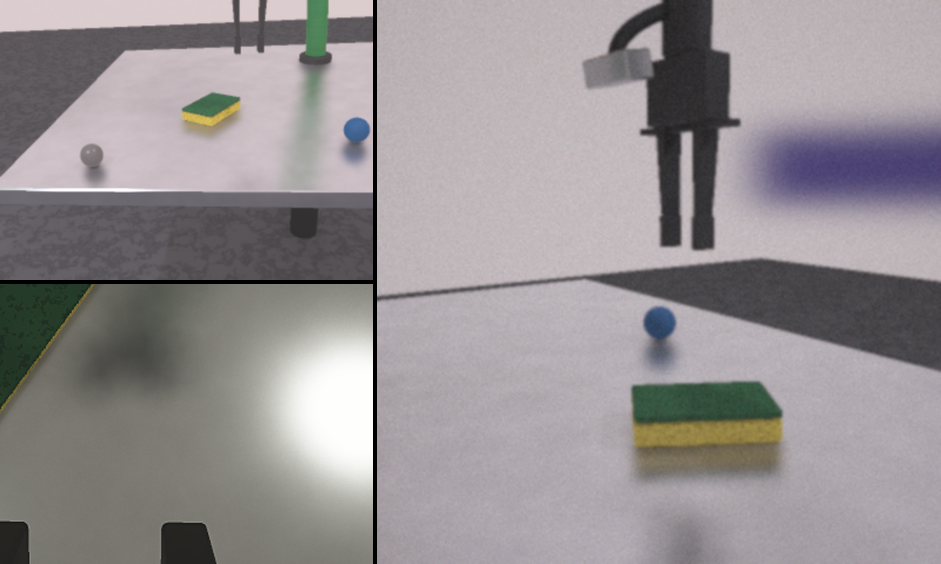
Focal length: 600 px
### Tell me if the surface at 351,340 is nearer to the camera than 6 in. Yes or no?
no

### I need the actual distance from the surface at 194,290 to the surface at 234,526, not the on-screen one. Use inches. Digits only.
4.5

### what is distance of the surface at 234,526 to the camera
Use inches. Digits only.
11.7

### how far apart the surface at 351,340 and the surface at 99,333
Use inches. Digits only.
4.6

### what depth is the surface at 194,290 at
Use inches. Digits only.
10.6

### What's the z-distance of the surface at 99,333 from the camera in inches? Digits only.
10.7

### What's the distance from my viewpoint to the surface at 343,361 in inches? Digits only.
11.1

